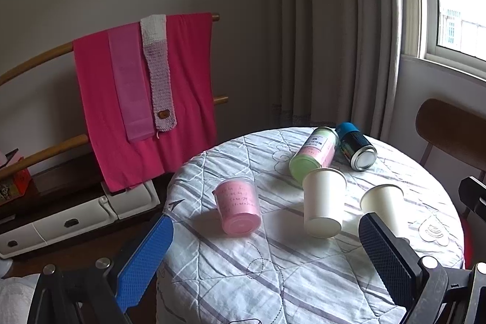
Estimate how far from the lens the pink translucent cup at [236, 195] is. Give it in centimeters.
31.0 cm
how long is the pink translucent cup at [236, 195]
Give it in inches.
3.3 in
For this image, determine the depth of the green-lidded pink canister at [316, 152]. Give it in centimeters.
39.4 cm
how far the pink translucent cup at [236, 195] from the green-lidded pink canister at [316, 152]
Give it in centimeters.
16.8 cm
